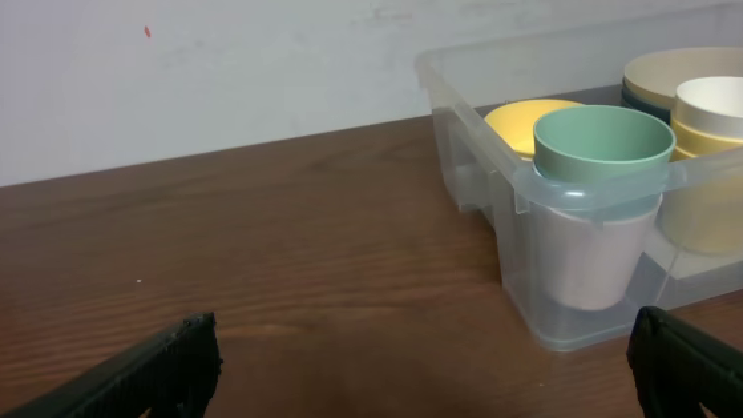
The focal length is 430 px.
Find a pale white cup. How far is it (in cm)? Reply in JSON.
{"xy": [588, 250], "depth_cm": 23.3}
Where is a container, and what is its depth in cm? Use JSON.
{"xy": [558, 64], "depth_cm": 44.7}
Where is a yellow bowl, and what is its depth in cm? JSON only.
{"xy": [513, 117], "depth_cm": 43.0}
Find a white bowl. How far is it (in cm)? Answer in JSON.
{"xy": [658, 71], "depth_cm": 43.8}
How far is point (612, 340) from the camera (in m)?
0.282
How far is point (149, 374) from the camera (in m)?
0.072
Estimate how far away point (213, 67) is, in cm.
54.0
